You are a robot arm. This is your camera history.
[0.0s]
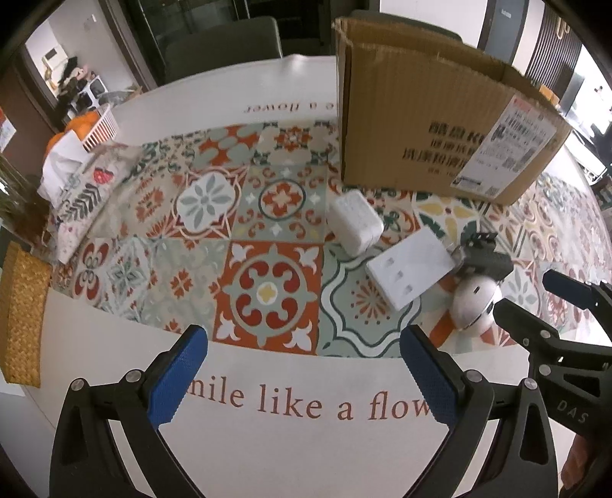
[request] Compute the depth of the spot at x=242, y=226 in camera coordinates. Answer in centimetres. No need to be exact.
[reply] Around 23 centimeters.
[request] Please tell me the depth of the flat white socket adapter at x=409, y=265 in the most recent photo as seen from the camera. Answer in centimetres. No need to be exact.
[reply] Somewhere near 19 centimeters.
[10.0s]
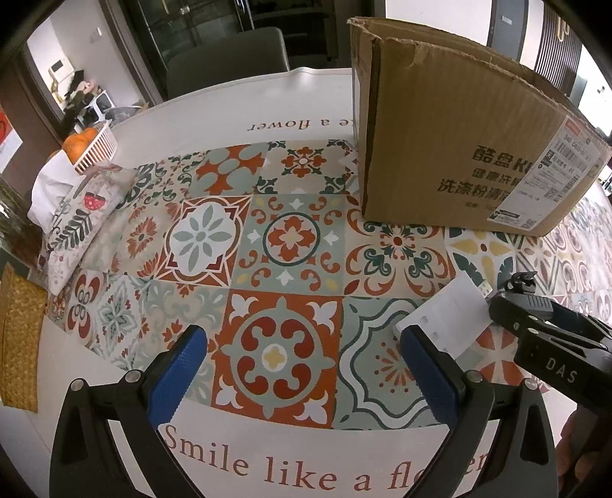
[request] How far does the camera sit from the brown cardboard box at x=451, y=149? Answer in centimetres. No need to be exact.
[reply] About 11 centimeters.
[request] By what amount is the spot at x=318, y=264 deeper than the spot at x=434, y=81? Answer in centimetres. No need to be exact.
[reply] The gap is 11 centimeters.
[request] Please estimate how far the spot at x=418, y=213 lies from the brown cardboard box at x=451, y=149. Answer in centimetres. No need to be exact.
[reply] Just about 7 centimeters.
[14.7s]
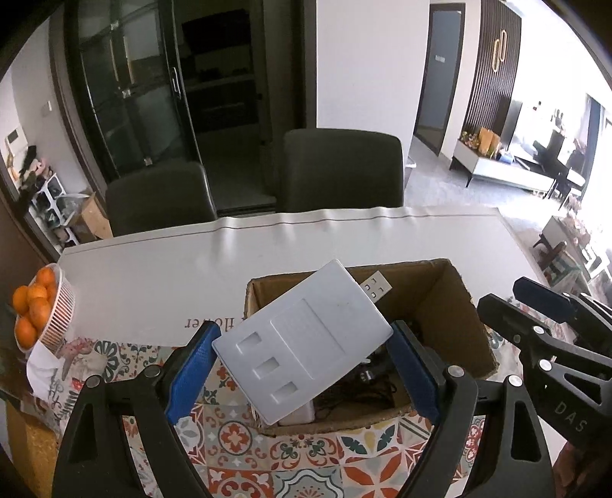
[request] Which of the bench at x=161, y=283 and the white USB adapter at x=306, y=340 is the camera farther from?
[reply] The bench sits farther back.
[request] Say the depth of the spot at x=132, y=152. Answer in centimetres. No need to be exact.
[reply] 114 centimeters.
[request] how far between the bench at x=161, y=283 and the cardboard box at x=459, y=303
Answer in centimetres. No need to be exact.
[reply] The distance is about 50 centimeters.
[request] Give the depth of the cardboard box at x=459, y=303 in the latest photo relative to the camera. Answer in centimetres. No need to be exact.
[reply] Somewhere near 22 centimeters.
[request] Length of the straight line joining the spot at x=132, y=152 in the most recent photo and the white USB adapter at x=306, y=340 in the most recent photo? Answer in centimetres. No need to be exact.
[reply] I'd say 172 centimeters.
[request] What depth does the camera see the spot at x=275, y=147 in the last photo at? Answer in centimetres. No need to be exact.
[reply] Maybe 145 centimeters.
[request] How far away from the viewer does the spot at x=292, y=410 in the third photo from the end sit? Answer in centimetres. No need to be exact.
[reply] Looks like 17 centimeters.
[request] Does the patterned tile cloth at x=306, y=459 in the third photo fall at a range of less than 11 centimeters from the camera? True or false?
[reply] false
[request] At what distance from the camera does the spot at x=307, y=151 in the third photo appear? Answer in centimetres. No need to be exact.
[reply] Depth: 60 centimeters.
